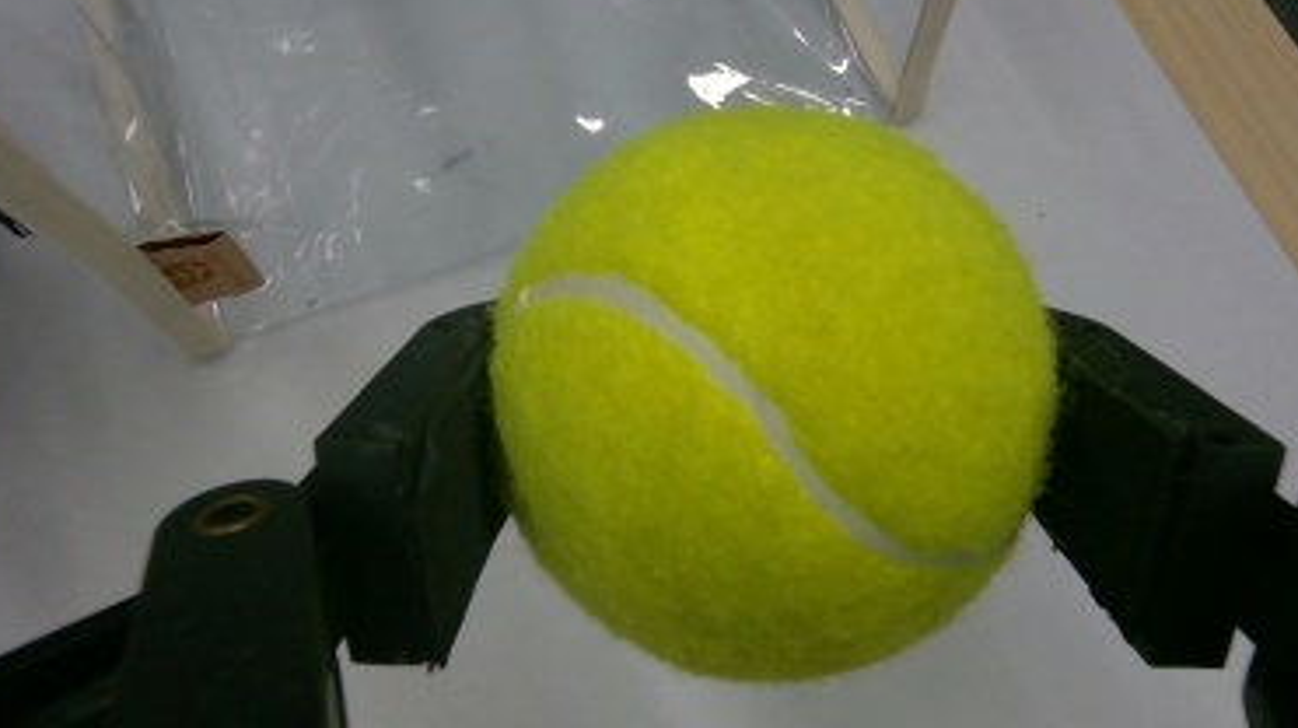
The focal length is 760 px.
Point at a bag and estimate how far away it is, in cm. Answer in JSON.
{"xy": [390, 68], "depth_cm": 26.0}
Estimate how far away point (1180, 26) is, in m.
0.34
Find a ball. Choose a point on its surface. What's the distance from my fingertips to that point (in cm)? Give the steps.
Where the fingertips would meet: at (755, 351), depth ≈ 11.2 cm
Ball: at (778, 397), depth ≈ 6.4 cm
Ahead = object depth − fingertip depth = 6.4 − 11.2 = -4.8 cm
Right of the fingertips ≈ -0.2 cm
Down from the fingertips ≈ 0.1 cm
Straight-line distance = √(ahead² + right² + down²) = √((-4.8)² + (-0.2)² + 0.1²) = 4.8 cm
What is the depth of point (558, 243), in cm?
7.6
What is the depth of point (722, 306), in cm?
6.6
